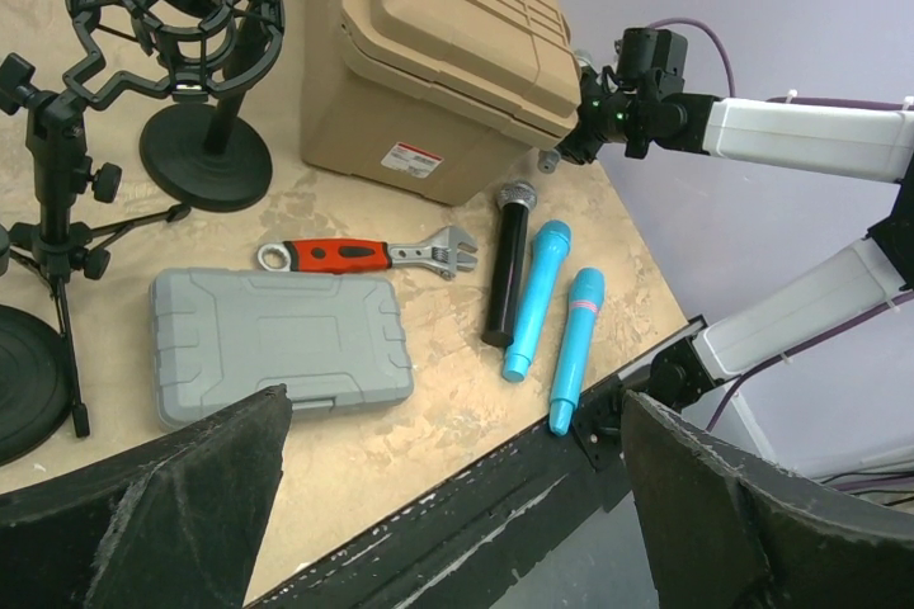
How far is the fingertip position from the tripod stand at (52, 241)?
0.322 m.
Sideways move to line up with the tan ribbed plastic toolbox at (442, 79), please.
Left: 0.027 m.
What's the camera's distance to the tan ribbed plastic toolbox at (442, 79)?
0.453 m.
